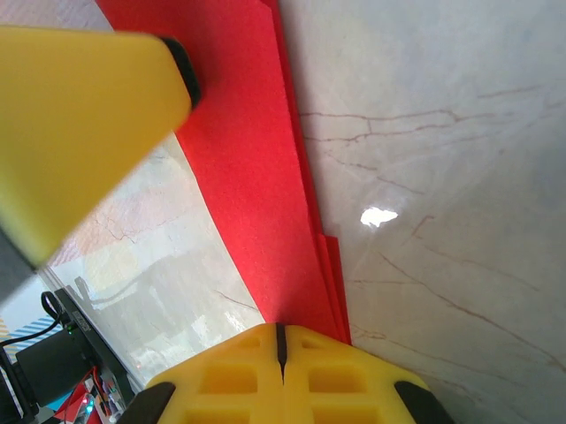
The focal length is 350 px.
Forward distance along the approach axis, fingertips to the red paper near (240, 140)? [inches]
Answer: 0.3 in
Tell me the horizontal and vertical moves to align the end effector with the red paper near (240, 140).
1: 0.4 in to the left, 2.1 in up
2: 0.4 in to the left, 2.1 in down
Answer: 1
